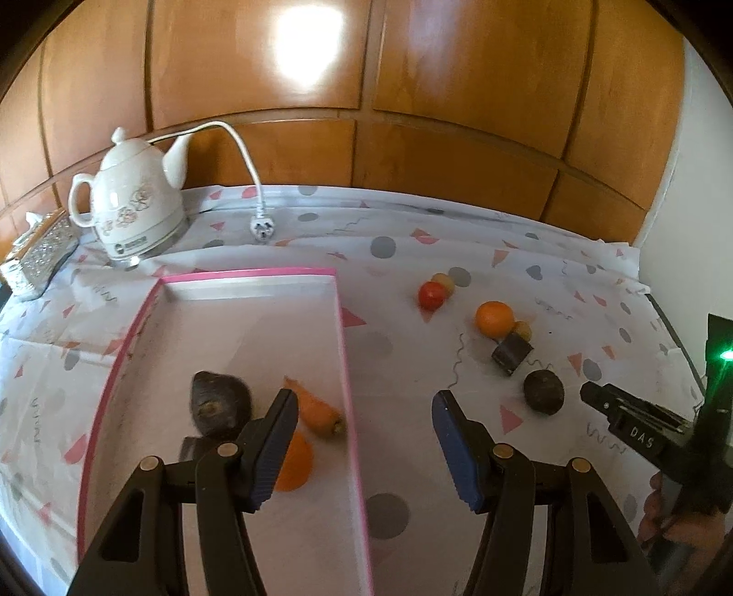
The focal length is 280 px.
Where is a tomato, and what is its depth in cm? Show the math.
Pixel: (431, 296)
Edges: (425, 309), (438, 282)
Size in pixels = √((438 - 425)² + (309 - 282)²) = 30 px
Real size ≈ 3.0 cm
Depth = focal length · real size / size in pixels = 280 · 3.0 / 30 = 28.0 cm
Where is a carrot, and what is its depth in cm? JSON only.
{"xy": [319, 416], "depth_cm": 16.6}
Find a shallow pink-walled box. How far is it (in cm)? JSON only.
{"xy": [258, 325], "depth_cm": 23.4}
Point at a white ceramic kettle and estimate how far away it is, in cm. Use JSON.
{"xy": [138, 216], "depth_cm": 25.8}
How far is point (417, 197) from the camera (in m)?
0.426
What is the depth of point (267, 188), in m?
0.386
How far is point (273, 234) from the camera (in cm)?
35.1
